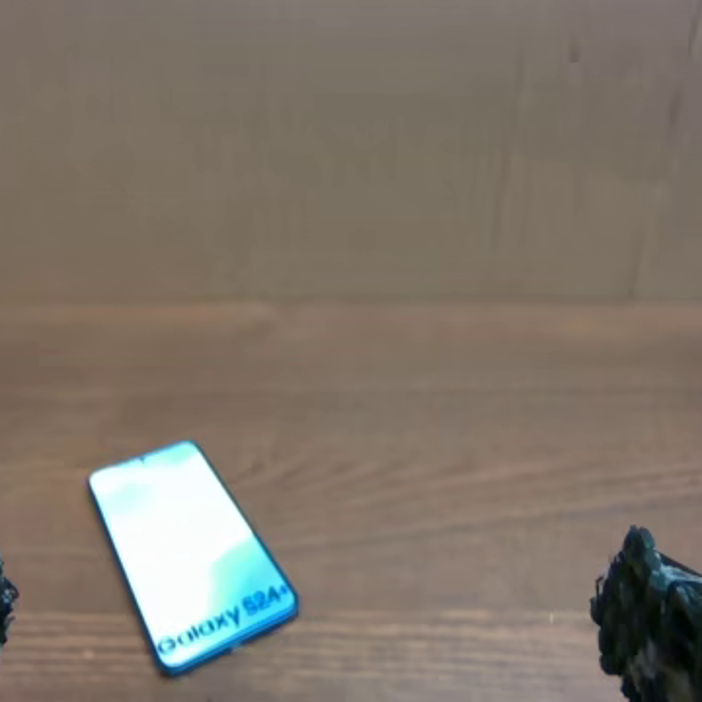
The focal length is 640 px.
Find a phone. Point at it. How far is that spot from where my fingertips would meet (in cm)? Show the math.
Where the fingertips would meet: at (309, 575), depth ≈ 9.5 cm
Phone: at (207, 582), depth ≈ 33.3 cm
Ahead = object depth - fingertip depth = 33.3 - 9.5 = 23.8 cm
Right of the fingertips ≈ -5.6 cm
Down from the fingertips ≈ 8.8 cm
Total distance = √(ahead² + right² + down²) = √(23.8² + (-5.6)² + 8.8²) = 26.0 cm
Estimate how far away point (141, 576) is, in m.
0.338
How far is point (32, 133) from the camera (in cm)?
57.4
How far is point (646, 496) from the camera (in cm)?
39.9
